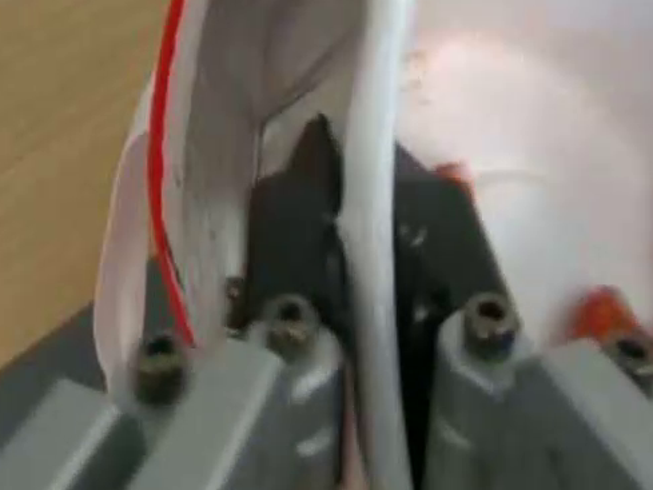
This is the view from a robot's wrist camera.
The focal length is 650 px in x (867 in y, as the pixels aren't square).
Seen from the camera, point [612, 274] lies at a depth of 217 millimeters.
By my estimate, point [570, 261] is 213 millimeters from the camera.
Point [597, 8] lies at roughly 215 millimeters from the camera.
